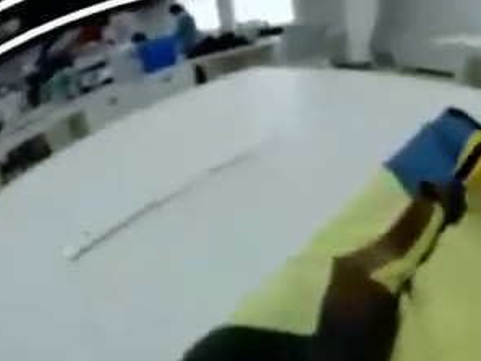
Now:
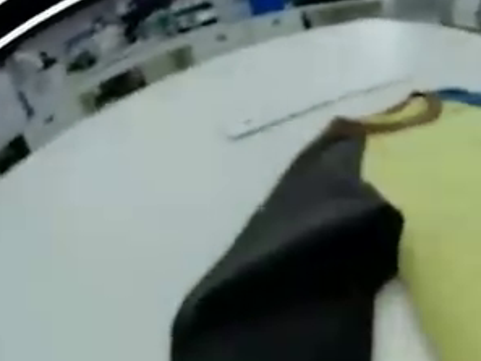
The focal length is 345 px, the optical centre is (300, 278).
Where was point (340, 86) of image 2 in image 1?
[192, 169]
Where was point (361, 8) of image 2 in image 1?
[253, 55]
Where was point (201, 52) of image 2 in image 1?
[94, 119]
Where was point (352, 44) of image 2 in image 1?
[222, 106]
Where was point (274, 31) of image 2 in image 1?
[165, 90]
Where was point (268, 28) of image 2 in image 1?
[159, 86]
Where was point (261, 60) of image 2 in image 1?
[129, 136]
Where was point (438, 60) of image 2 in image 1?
[306, 114]
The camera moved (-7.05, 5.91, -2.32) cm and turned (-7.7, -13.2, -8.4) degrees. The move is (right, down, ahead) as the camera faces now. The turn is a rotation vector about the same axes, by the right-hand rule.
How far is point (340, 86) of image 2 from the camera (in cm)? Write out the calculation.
In image 1: (192, 169)
Lens distortion: too large to triangulate
Estimated depth ≈ 40.3 cm
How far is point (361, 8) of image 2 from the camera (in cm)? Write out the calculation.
In image 1: (253, 55)
Lens distortion: too large to triangulate
Estimated depth ≈ 212.6 cm
